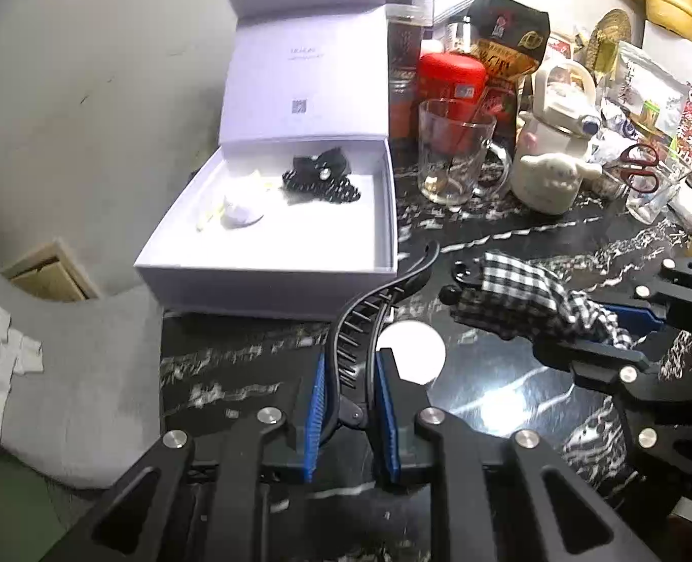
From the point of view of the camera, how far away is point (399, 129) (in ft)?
1.457

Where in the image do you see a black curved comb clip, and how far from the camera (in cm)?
(376, 313), 13.5 cm

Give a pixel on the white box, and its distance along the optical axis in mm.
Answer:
(270, 272), 221 mm

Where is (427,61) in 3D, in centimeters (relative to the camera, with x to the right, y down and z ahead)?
(11.5, -31.4, 35.5)

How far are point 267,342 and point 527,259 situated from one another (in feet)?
0.899

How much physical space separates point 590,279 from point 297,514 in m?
0.360

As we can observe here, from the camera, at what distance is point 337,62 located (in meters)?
0.339

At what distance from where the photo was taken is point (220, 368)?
232 millimetres

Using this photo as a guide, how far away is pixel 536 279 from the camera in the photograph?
108 mm

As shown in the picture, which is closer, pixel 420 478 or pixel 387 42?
pixel 420 478

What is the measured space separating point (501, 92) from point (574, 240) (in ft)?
0.837

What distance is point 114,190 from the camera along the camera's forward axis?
20.50 inches

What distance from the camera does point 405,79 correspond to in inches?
15.42

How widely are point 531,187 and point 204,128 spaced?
1.854ft

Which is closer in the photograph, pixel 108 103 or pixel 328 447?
pixel 328 447

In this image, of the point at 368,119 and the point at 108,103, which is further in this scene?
the point at 108,103

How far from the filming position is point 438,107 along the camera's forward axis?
32.7 cm

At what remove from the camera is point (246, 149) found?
1.229ft

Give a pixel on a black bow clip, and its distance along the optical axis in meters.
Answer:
(318, 179), 0.341 meters

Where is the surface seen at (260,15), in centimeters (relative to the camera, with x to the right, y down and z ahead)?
(-13.3, -40.0, 33.1)
